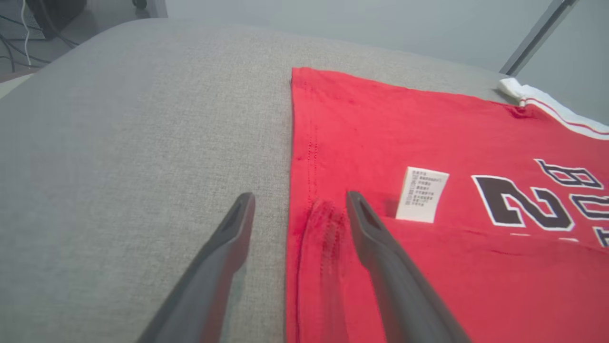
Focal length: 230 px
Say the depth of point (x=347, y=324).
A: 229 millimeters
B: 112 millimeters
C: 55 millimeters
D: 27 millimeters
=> B
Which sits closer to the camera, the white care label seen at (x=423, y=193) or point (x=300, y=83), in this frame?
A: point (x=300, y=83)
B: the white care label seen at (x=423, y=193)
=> B
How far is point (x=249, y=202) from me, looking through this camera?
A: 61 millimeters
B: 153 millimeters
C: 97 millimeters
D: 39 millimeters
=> C
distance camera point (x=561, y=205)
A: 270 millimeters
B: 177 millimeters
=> B
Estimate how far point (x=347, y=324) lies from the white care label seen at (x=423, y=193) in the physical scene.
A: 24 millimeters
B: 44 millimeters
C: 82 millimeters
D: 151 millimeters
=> C
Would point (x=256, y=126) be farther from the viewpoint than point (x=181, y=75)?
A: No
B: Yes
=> A
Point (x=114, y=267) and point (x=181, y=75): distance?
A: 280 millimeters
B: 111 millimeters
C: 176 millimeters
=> C
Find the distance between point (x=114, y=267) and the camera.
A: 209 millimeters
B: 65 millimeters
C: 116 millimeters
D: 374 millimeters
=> C
